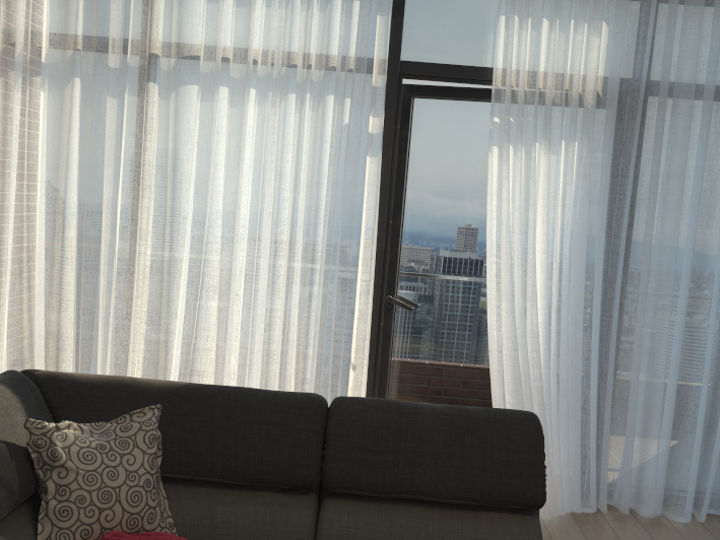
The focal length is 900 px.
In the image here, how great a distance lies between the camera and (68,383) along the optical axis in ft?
8.88

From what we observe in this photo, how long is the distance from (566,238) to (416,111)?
1.06 meters

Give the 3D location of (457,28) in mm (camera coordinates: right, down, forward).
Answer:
(469, -1159, 4384)

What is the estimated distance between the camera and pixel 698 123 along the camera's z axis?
161 inches

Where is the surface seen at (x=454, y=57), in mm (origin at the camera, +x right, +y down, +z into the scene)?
(456, -1025, 4390)

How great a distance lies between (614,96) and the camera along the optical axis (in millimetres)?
4044

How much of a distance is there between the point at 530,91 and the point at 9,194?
249 centimetres

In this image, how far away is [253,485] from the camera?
8.51 ft

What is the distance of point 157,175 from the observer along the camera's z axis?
13.6ft

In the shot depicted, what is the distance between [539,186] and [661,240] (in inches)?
24.4

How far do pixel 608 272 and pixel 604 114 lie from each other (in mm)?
718

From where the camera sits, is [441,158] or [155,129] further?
[441,158]

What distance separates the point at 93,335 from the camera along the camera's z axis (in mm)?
4316

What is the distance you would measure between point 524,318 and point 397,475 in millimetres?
1641

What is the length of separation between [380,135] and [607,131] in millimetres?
1019

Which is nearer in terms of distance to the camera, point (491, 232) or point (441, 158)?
point (491, 232)

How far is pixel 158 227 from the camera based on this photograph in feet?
13.6

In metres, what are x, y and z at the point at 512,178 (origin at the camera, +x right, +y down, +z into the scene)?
(0.70, -0.42, 4.13)

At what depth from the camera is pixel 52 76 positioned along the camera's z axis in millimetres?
4133

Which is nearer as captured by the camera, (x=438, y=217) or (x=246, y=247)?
(x=246, y=247)

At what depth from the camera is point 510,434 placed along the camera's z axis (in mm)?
2626
